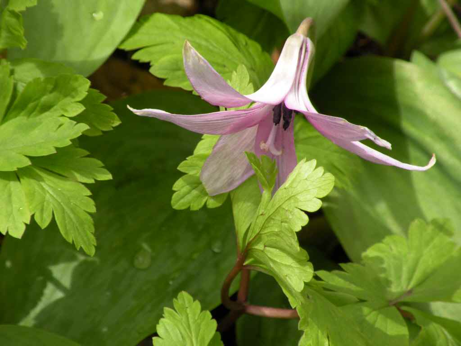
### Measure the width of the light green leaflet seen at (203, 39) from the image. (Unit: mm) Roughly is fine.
21

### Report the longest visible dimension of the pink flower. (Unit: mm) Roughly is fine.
74

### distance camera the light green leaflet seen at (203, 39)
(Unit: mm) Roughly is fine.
224

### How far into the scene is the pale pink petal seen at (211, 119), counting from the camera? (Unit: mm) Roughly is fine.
180

